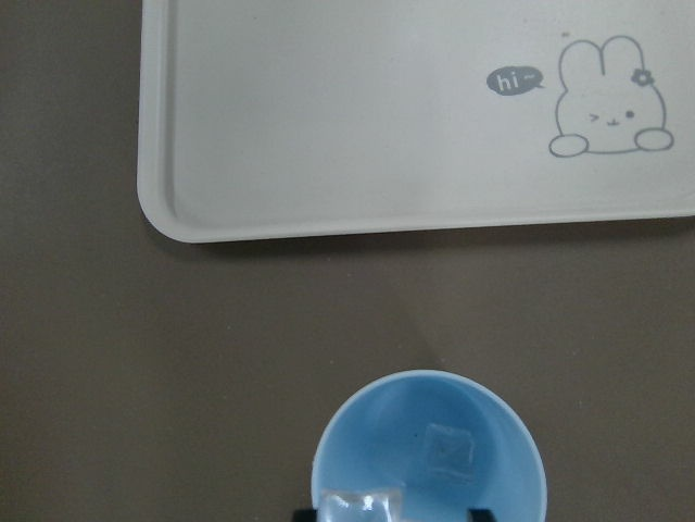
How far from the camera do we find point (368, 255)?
263 mm

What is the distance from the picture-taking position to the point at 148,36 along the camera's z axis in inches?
11.46

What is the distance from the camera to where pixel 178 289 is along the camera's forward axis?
27.4 centimetres

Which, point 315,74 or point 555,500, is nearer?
point 555,500

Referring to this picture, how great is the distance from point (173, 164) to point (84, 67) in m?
0.087

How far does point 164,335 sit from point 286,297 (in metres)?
0.070

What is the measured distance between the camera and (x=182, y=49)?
0.960ft

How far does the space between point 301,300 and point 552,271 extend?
0.128 m

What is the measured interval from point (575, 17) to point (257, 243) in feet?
0.679

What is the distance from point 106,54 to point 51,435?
0.220 m

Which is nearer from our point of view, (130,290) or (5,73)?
(130,290)

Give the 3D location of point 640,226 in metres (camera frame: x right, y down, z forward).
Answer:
(0.144, -0.016, 0.248)

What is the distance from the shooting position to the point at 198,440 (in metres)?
0.261

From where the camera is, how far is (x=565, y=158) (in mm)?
256

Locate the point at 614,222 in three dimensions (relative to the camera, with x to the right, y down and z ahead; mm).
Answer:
(132, -18, 250)

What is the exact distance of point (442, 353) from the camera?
0.827ft

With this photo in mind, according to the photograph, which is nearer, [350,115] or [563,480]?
[563,480]

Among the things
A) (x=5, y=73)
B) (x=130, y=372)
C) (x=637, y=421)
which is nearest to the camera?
(x=637, y=421)

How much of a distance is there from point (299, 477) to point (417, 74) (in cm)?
22.0

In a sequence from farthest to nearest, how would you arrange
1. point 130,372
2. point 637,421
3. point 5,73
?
1. point 5,73
2. point 130,372
3. point 637,421

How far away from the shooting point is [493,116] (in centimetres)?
26.4

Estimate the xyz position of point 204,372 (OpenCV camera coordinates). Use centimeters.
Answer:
(-7.6, 6.0, 26.6)

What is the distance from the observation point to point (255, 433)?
25.8 cm
